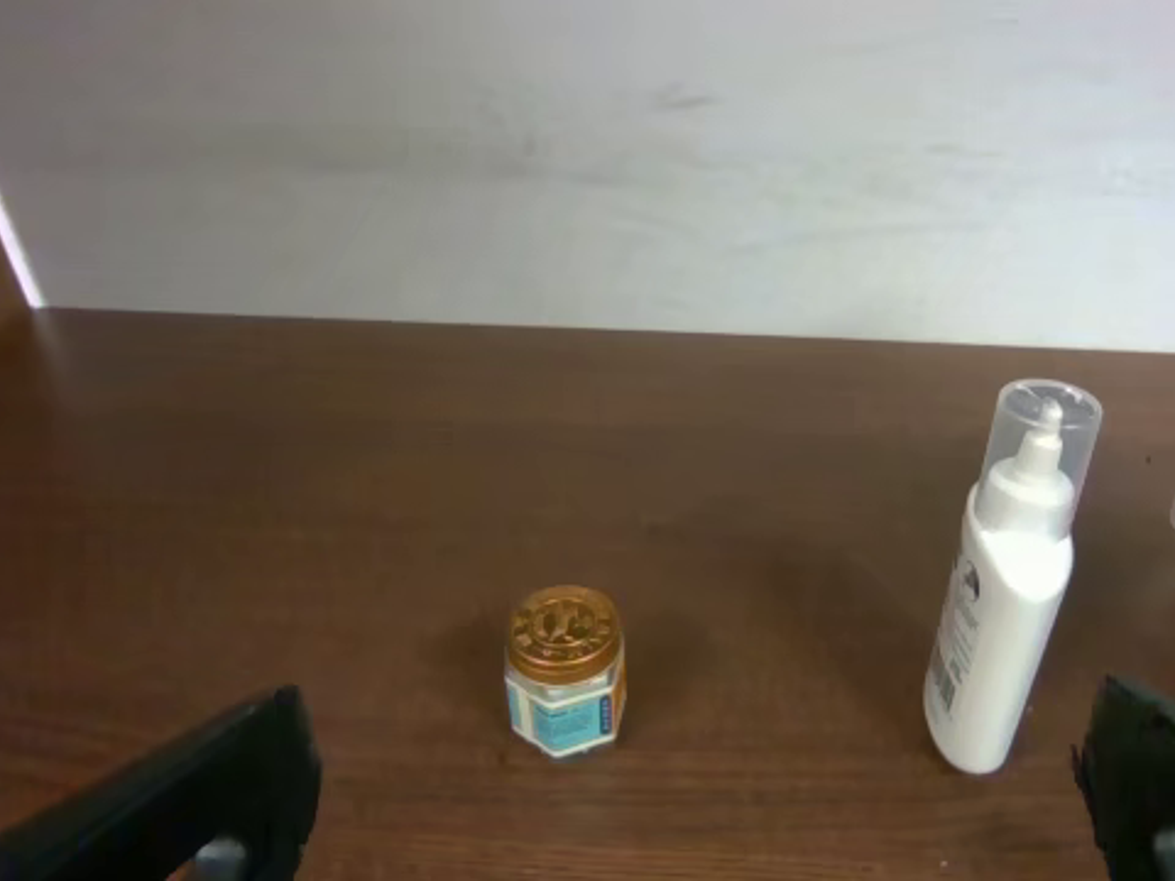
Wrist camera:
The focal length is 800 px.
The breadth of the small gold-lidded jar @ (566, 688) is about 1.6 in.
The longest measurement of the small gold-lidded jar @ (566, 688) is around 2.4 in.
The distance of the small gold-lidded jar @ (566, 688) from the white bottle @ (1017, 554) is about 6.0 in.
The breadth of the white bottle @ (1017, 554) is about 1.3 in.
